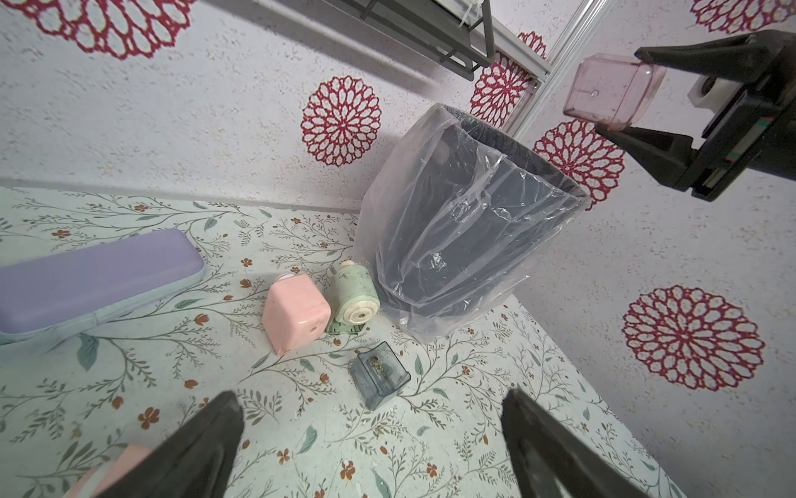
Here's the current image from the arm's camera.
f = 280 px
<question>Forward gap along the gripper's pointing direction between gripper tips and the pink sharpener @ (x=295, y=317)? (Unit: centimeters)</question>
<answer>17.4 cm</answer>
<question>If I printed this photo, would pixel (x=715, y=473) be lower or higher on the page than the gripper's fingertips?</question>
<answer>lower</answer>
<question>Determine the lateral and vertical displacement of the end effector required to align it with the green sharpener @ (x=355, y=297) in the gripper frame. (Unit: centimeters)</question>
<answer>left 3.0 cm; down 12.3 cm</answer>
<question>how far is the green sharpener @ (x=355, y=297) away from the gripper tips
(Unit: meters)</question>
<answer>0.255 m</answer>
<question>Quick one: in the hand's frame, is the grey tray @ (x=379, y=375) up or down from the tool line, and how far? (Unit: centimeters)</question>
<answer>down 21.6 cm</answer>
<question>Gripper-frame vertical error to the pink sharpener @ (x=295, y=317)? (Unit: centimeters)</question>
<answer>down 11.2 cm</answer>
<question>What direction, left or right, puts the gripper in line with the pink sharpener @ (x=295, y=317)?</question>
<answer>left</answer>
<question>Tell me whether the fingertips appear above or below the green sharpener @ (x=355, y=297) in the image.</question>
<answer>below</answer>
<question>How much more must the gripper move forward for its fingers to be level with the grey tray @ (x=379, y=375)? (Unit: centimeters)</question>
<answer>18.9 cm</answer>
